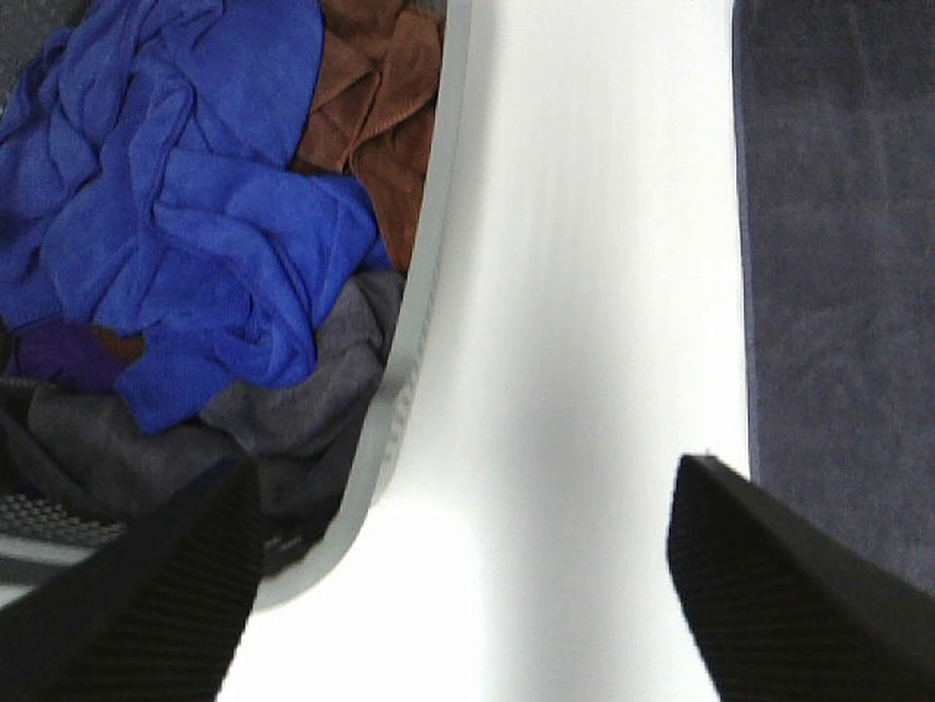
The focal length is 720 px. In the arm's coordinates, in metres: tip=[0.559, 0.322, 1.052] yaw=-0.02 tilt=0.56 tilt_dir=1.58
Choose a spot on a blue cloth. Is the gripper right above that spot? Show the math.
Blue cloth: at (157, 218)
Spot straight below the gripper: (460, 474)
Error right in the image ≈ -0.170 m
Error up in the image ≈ 0.137 m
Image right, in the arm's axes = (cos(yaw), sin(yaw)) = (cos(-0.02), sin(-0.02)) = (1.000, -0.020)
Image up, in the arm's axes = (-sin(yaw), cos(yaw)) = (0.020, 1.000)
Move = error right × image right + error up × image up = -0.170 × (1.000, -0.020) + 0.137 × (0.020, 1.000) = (-0.167, 0.140) m
Target = tip + move = (0.559, 0.322) + (-0.167, 0.140) = (0.392, 0.462) m
Length of the move = √((-0.167)² + 0.140²) = 0.218 m
Lined up (within 0.02 m)? 0.218 ≥ 0.02, so no
